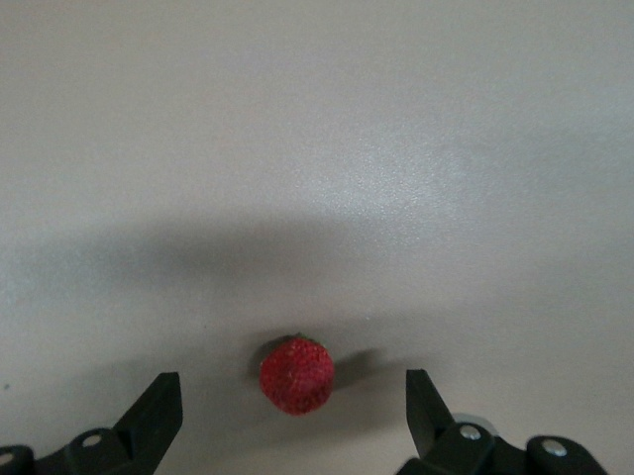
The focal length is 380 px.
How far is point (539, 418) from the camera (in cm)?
18.1
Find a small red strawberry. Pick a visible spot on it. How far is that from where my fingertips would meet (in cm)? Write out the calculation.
Where the fingertips would meet: pixel (294, 378), depth ≈ 16.4 cm
Small red strawberry: pixel (298, 370), depth ≈ 16.0 cm
Ahead = object depth - fingertip depth = 16.0 - 16.4 = -0.4 cm
Right of the fingertips ≈ 0.2 cm
Down from the fingertips ≈ -0.5 cm
Distance = √(ahead² + right² + down²) = √((-0.4)² + 0.2² + (-0.5)²) = 0.7 cm
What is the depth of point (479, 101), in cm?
17.3
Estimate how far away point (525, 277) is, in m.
0.18
